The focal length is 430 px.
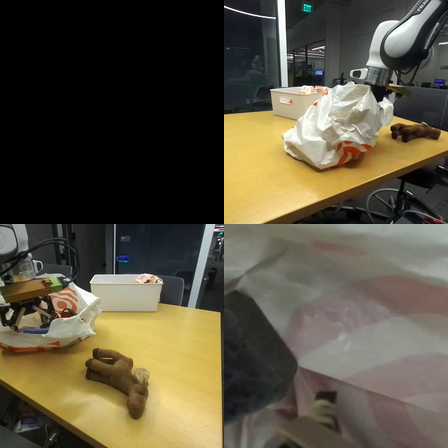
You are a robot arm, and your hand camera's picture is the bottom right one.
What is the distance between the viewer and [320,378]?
0.739 feet

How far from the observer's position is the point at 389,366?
220 mm

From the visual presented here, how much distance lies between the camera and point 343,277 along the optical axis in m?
0.20

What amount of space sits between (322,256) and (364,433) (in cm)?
9.9

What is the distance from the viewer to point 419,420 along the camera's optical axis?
22.7cm

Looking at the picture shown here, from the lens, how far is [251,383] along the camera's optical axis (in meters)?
0.19

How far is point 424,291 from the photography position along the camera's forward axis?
204mm

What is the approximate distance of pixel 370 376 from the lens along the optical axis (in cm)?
22.1

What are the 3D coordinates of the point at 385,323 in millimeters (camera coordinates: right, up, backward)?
(25, 6, -215)

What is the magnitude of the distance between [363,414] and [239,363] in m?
0.08

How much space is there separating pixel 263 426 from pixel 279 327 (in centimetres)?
6.5

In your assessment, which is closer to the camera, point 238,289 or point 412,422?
point 238,289

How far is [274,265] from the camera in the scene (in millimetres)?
202

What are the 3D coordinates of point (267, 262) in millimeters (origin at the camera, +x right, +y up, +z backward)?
(-31, 34, -201)

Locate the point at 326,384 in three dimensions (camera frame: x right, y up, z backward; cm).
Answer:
(-0.5, -2.6, -22.6)

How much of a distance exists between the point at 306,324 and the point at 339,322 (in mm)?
17

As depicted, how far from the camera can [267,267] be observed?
0.664 feet

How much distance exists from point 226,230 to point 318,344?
68mm

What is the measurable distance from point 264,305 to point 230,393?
4.4cm
